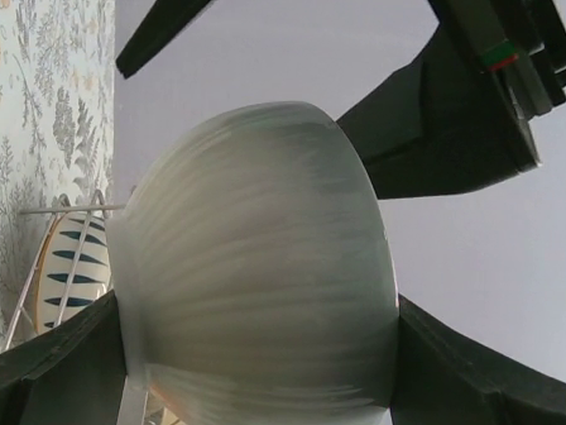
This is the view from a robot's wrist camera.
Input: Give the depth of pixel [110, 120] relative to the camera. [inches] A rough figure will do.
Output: Roughly 24 in
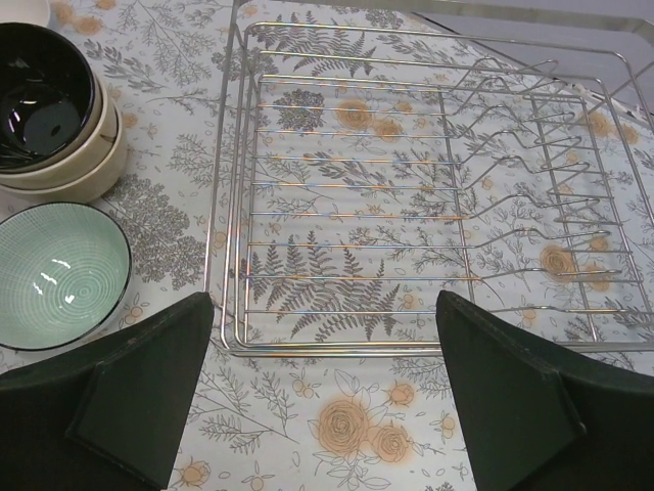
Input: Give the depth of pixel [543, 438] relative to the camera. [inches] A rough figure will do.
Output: Roughly 3 in
